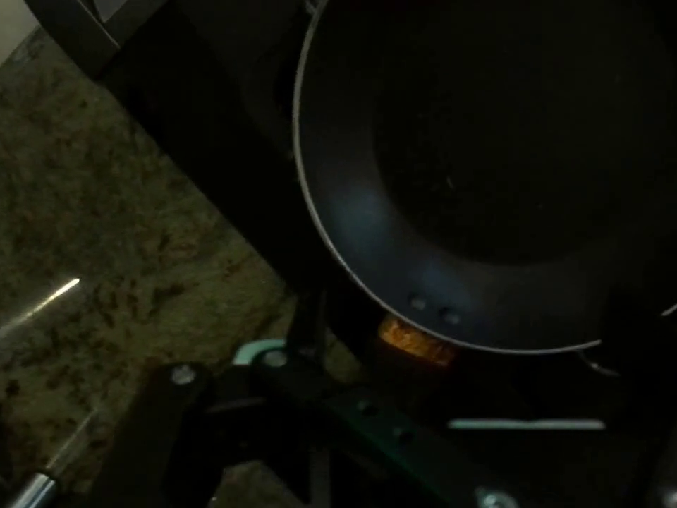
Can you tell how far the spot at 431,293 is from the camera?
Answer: About 25.0 centimeters.
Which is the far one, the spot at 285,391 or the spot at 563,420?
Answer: The spot at 563,420 is farther.
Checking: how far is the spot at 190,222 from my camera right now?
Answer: Looks like 33.4 centimeters.
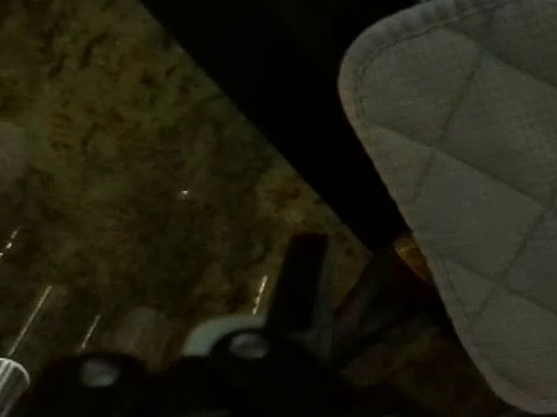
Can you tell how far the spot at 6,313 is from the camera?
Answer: About 57.3 centimeters.
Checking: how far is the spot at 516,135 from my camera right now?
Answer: Looks like 31.5 centimeters.
